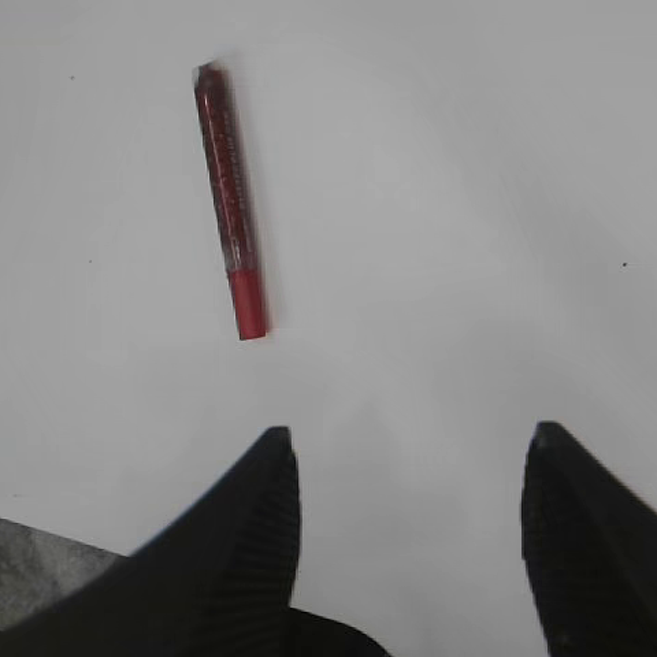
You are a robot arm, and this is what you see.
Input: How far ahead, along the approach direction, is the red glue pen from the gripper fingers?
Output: Around 205 millimeters
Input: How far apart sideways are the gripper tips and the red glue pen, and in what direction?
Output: 77 millimeters left
